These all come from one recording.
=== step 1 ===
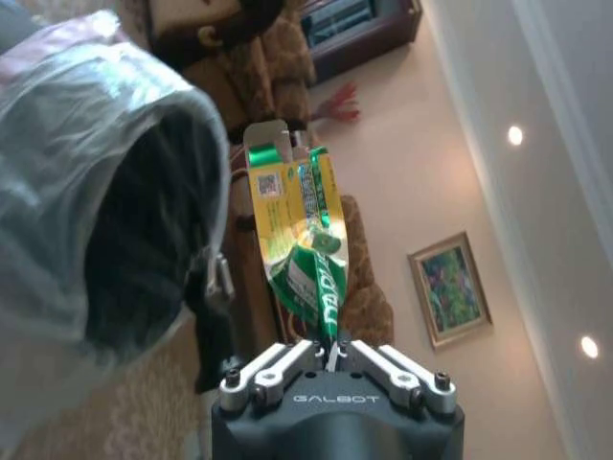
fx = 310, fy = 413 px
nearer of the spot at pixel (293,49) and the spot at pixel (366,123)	The spot at pixel (293,49).
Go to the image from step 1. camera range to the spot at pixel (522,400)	2.66 m.
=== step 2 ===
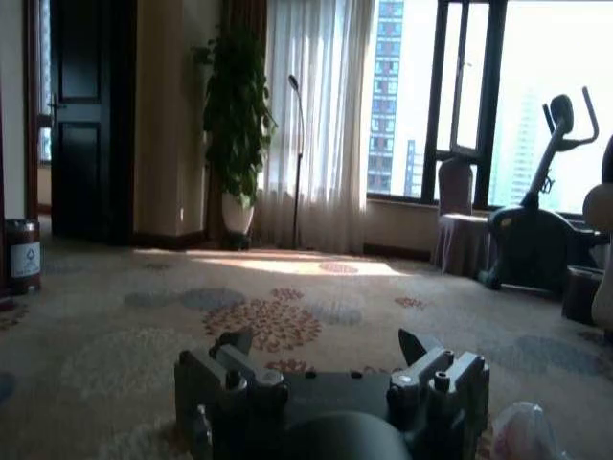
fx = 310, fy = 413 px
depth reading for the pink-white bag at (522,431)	0.66 m.
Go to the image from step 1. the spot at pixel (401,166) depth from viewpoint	3.29 m.
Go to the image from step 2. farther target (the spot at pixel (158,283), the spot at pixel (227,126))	The spot at pixel (227,126).
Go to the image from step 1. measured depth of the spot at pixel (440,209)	3.11 m.
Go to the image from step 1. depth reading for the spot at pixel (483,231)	2.96 m.
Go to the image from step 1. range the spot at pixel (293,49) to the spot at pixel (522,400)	2.85 m.
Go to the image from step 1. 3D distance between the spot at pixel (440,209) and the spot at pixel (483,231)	0.42 m.
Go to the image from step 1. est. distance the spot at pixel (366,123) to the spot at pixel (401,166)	0.53 m.
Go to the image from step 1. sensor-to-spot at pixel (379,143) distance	3.38 m.
